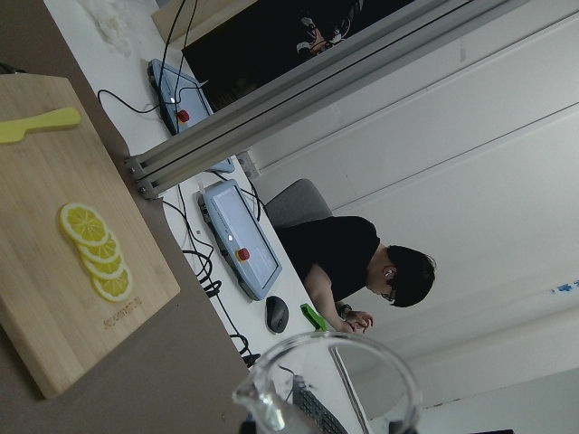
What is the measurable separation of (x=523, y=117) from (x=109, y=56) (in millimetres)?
2118

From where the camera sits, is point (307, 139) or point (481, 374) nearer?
point (481, 374)

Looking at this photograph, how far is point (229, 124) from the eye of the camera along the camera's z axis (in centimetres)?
56.5

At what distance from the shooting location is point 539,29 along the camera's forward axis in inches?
83.16

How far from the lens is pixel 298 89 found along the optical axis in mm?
535

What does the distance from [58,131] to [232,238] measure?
54.1cm

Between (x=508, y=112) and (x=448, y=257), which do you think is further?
(x=448, y=257)

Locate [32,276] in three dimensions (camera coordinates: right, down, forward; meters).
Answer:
(-0.246, 0.058, 0.397)

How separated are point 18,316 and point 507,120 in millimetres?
2431

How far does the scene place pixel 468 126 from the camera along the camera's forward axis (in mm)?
2297

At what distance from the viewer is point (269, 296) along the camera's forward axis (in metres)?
1.124

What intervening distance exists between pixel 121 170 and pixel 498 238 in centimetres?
234.3

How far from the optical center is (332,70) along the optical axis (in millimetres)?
521

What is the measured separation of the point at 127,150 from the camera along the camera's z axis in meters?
0.627

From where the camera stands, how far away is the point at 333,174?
2.513 meters

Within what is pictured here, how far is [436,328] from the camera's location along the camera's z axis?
2483 mm

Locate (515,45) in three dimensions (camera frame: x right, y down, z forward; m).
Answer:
(1.156, -0.876, 2.147)

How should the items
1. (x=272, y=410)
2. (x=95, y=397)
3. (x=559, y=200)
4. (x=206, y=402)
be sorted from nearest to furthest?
1. (x=272, y=410)
2. (x=95, y=397)
3. (x=206, y=402)
4. (x=559, y=200)

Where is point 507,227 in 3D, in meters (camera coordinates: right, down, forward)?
(1.249, 0.068, 2.402)

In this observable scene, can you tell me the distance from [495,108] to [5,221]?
2.379 m

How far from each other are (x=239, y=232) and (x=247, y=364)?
38.7 centimetres

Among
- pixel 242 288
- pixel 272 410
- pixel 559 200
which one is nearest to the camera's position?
pixel 272 410

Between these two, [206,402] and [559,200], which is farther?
[559,200]
